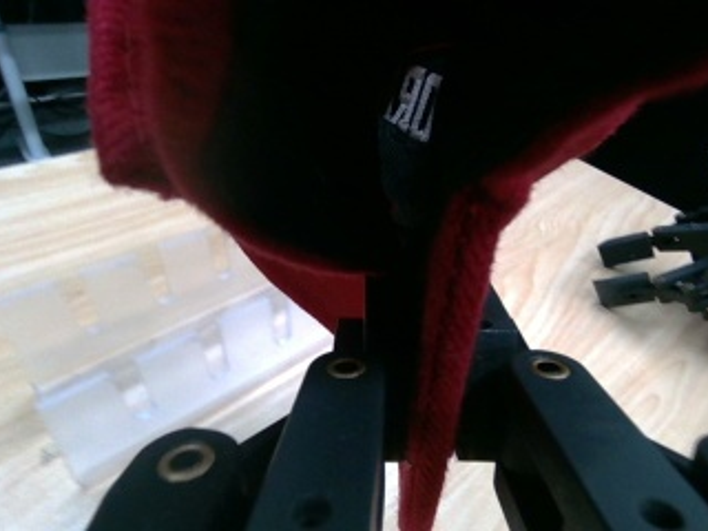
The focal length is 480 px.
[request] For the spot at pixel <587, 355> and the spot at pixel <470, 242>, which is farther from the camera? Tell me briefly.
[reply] The spot at pixel <587, 355> is more distant.
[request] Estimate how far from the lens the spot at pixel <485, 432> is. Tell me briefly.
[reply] It's 81 millimeters away.
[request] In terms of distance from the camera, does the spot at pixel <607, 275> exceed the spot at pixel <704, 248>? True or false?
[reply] True
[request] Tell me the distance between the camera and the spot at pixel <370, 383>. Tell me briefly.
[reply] 71 millimeters.
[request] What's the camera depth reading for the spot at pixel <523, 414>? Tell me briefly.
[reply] About 69 millimeters.
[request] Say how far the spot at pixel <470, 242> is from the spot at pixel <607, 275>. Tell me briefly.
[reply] About 493 millimeters, straight-line.
